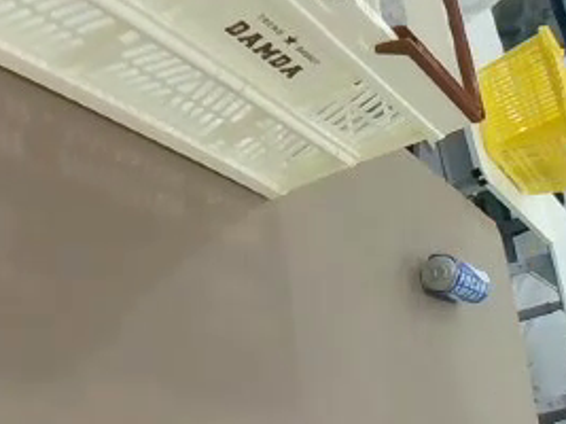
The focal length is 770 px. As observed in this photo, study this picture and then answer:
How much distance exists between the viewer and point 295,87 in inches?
20.77

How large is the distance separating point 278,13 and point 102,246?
0.607 feet

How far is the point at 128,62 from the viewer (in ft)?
1.55

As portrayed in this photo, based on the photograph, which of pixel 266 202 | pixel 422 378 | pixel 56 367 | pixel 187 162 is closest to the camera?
pixel 56 367

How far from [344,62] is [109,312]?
223mm

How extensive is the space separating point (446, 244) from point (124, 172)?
64.4cm

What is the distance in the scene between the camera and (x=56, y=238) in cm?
46.0

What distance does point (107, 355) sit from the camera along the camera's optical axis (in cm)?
46.5

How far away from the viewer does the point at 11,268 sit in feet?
1.38

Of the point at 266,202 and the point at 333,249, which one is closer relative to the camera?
the point at 266,202

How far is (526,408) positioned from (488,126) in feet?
2.05

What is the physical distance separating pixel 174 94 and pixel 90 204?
92 millimetres

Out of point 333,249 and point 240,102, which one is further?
point 333,249

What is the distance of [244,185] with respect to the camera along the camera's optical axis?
2.166 feet

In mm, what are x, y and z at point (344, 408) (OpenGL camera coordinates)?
(55, -179, -686)

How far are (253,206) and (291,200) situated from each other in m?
0.07

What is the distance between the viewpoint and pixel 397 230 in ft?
3.06

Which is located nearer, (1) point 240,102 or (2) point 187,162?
(1) point 240,102

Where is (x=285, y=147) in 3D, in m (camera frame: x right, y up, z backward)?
(0.001, 0.051, -0.606)

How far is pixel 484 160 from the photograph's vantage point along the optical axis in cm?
149.1

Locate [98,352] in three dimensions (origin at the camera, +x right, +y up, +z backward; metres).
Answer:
(-0.115, -0.085, -0.459)

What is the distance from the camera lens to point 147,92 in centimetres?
50.5

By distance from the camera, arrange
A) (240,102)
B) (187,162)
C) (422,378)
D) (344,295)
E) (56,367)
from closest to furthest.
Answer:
1. (56,367)
2. (240,102)
3. (187,162)
4. (344,295)
5. (422,378)
